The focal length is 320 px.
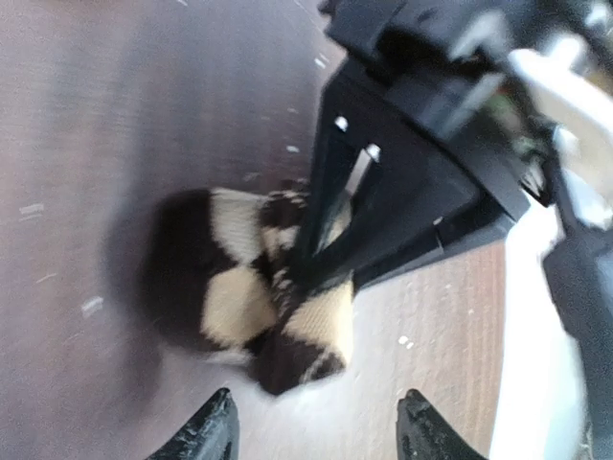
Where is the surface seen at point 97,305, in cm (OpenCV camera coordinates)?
(-8.9, 2.7, 11.0)

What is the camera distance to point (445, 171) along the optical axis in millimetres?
72

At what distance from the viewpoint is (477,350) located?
212mm

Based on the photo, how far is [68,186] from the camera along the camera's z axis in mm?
108

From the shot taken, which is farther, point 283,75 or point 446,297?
point 446,297

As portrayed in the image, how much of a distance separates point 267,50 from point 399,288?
156mm

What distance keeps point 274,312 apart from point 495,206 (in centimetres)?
9.2

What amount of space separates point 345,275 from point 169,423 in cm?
10.1

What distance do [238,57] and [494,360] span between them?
28.0 centimetres

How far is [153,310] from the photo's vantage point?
12.1 cm

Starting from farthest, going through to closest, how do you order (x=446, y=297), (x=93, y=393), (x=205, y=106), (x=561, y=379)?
(x=561, y=379), (x=446, y=297), (x=205, y=106), (x=93, y=393)

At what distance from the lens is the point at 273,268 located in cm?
12.9

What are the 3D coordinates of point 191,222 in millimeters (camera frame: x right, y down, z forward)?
(-53, -7, 132)

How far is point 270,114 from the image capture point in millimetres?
155

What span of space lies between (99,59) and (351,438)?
9.34 inches

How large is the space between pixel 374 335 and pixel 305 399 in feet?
0.17

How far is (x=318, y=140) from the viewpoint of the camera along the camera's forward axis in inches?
4.40

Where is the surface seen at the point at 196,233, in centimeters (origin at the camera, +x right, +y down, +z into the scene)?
(-5.0, -0.3, 13.2)

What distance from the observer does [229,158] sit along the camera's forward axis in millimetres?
143

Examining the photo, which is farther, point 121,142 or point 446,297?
point 446,297

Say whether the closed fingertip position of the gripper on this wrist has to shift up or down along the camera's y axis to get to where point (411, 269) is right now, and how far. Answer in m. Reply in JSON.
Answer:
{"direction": "up", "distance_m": 0.042}

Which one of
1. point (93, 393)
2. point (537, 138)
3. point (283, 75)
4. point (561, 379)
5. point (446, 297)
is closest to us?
point (537, 138)

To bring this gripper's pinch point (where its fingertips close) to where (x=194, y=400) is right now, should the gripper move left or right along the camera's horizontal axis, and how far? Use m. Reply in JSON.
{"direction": "left", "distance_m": 0.054}

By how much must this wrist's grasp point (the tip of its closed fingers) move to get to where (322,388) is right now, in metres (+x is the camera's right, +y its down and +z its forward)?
(0.003, 0.022, 0.059)

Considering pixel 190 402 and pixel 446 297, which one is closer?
pixel 190 402

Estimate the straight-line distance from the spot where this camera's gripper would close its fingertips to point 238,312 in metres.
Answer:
0.05

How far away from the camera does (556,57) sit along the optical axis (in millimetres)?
61
